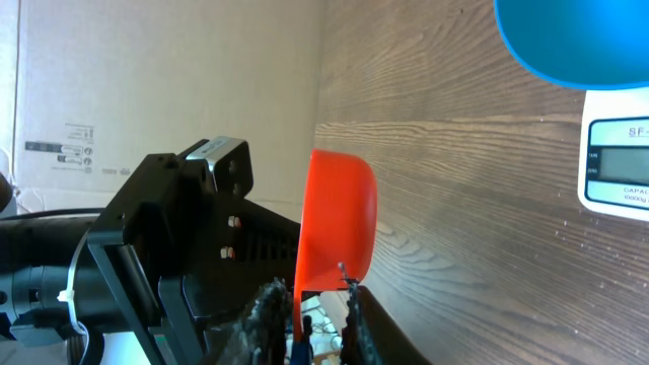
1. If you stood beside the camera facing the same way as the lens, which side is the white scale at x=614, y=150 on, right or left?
right
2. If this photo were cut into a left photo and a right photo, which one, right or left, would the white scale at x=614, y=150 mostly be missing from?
left
